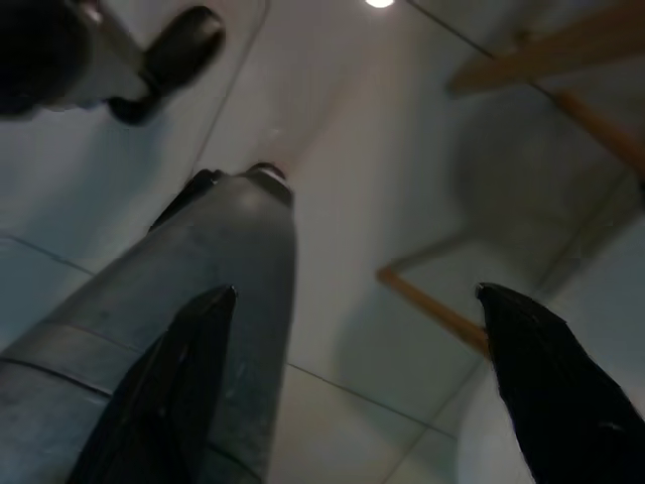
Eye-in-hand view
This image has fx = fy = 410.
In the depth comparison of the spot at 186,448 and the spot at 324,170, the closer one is the spot at 186,448.
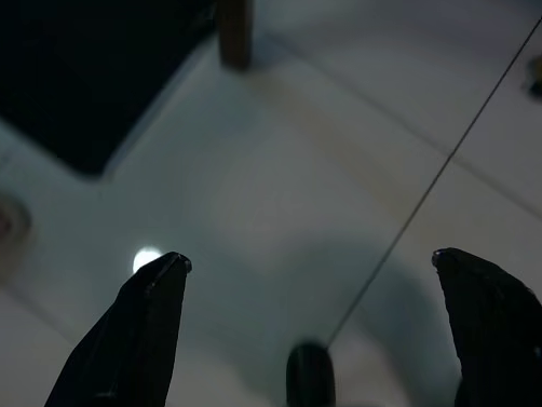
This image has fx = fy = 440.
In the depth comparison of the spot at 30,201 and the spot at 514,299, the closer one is the spot at 514,299.
